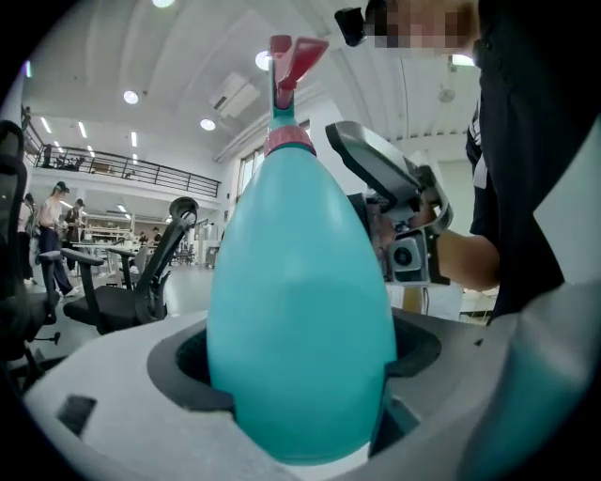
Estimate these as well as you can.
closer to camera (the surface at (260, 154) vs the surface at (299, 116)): The surface at (299, 116).
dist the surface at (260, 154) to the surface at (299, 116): 2.0 m.
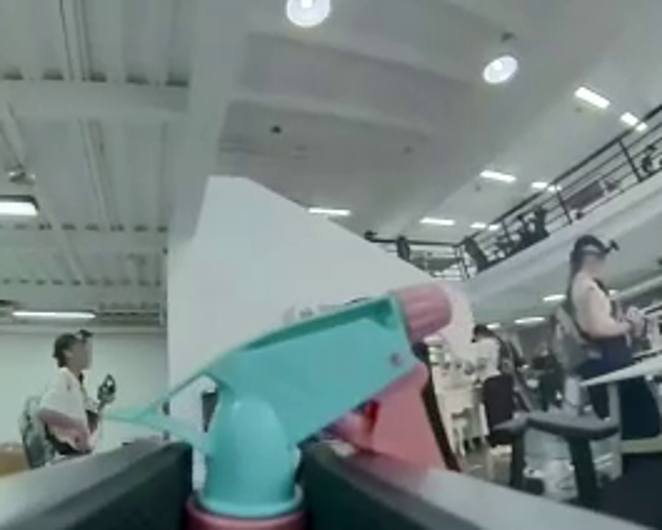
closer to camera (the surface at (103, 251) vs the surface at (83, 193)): The surface at (83, 193).
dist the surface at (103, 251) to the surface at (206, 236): 1.1 m.
